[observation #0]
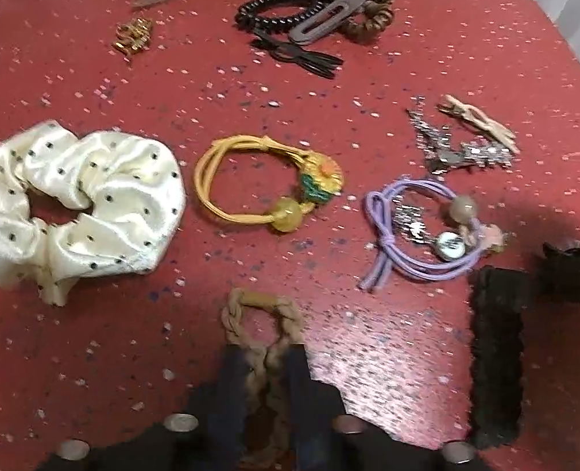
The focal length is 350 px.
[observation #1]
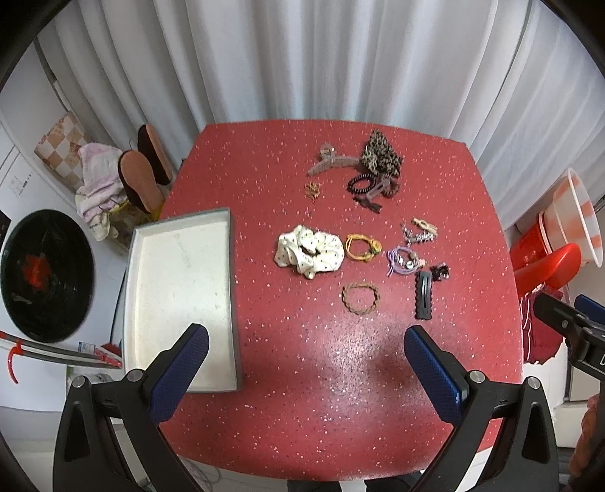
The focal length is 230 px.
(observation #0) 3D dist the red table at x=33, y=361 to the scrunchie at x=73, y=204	7.0 cm.
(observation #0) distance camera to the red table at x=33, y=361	11.6 cm.
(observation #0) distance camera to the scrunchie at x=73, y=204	12.7 cm.
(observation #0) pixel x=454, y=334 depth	14.0 cm.
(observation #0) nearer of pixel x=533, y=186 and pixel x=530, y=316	Pixel x=530, y=316.
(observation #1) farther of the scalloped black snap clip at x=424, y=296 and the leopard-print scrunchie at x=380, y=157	The leopard-print scrunchie.
